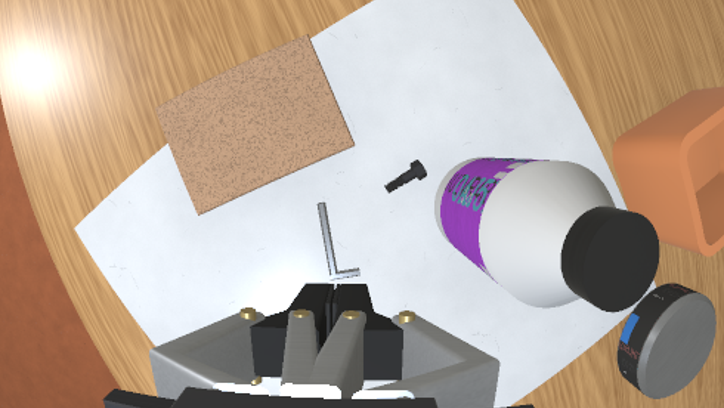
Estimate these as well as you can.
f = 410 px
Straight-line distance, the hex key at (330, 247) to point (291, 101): 3.2 inches.
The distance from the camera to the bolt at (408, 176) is 8.5 inches.
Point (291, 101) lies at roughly 7.7 inches from the camera.
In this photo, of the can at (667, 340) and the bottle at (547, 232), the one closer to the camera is the bottle.
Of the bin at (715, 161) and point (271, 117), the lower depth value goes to point (271, 117).
